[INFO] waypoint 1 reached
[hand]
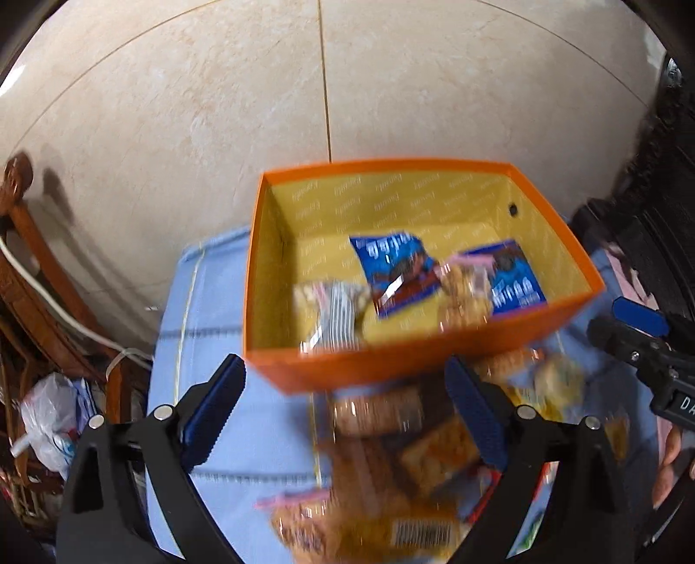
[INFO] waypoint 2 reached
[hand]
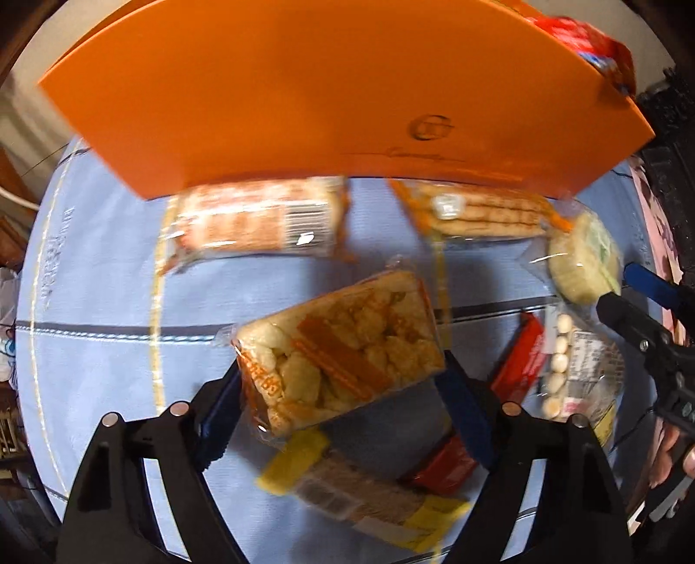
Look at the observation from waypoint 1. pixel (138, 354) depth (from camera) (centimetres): 41
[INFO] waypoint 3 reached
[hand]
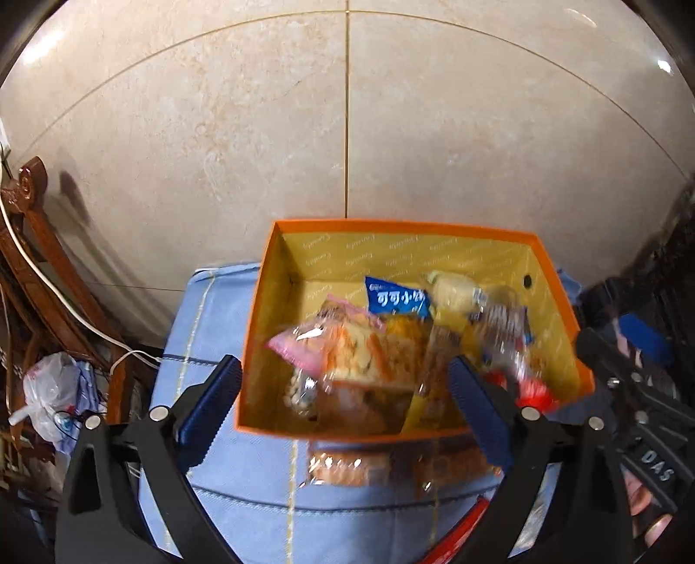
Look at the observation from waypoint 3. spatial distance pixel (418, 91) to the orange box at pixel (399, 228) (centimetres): 15
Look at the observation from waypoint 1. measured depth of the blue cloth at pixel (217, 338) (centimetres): 28
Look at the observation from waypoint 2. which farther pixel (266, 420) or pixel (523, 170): pixel (523, 170)
